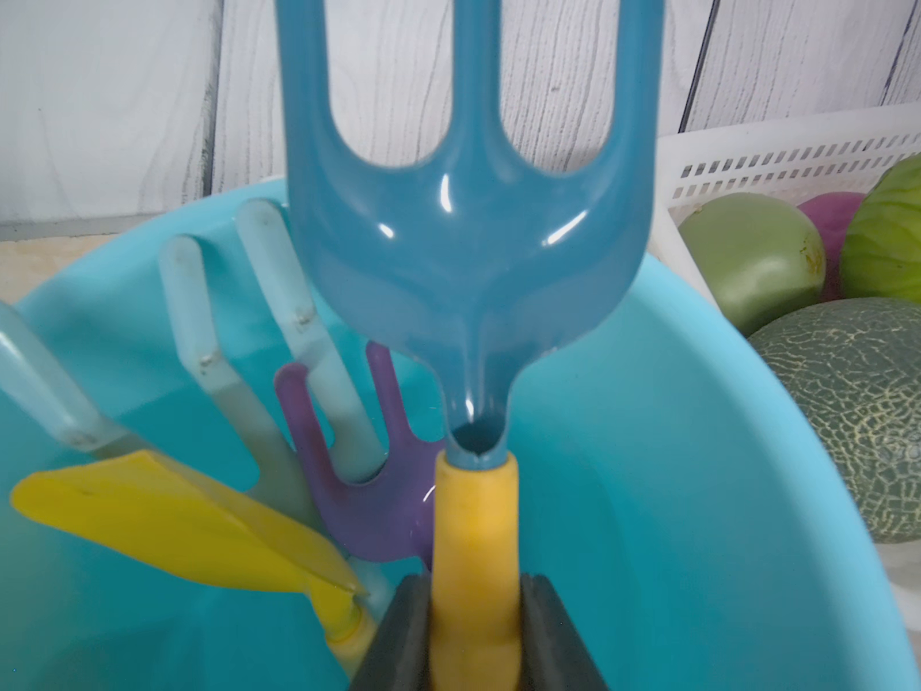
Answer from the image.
### Say how the jaws should travel, in their own frame, to arrive at the yellow handle seen at [475, 567].
It needs 3 millimetres right, 20 millimetres up and 12 millimetres back.

